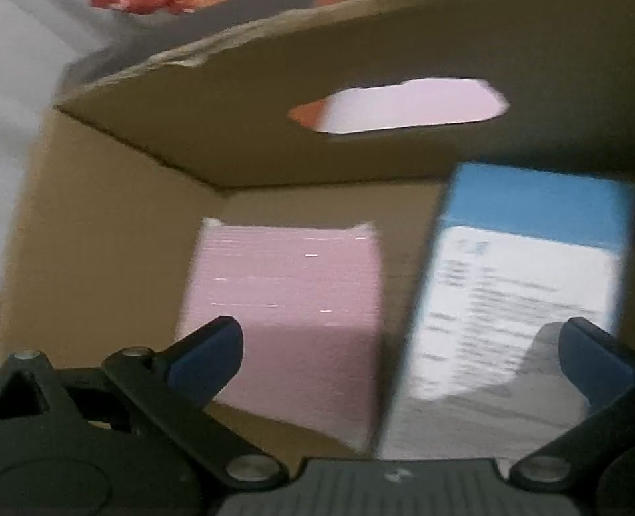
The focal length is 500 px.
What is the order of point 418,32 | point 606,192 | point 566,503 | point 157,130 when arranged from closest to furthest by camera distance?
1. point 566,503
2. point 418,32
3. point 606,192
4. point 157,130

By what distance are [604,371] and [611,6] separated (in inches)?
3.17

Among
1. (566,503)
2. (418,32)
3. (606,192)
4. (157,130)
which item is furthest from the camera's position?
(157,130)

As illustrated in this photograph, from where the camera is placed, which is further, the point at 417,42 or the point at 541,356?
the point at 541,356

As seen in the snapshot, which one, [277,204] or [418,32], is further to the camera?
[277,204]

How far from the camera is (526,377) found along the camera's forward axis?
14.7 centimetres

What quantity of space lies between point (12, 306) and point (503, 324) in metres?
0.195

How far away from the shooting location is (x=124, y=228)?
0.759 feet

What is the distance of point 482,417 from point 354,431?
58 millimetres

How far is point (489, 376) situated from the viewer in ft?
0.504

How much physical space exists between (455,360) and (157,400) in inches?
4.31

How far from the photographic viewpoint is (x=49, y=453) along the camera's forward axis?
0.061 m

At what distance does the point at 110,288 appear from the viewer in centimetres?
22.5

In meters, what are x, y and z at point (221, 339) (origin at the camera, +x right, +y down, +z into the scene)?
(-0.023, 0.019, 0.113)

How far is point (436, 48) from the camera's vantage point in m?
0.117

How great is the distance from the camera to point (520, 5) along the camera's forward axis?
92mm

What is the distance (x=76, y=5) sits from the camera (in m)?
1.131

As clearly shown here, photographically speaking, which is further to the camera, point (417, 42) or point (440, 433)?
point (440, 433)

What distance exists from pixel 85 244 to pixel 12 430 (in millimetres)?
165

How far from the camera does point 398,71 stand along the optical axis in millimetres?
131

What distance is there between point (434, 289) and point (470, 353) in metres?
0.026

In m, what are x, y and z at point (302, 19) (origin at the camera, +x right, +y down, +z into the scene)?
(-0.005, -0.061, 0.118)

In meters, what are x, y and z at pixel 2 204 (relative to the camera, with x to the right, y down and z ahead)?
(-0.736, -0.101, 0.980)
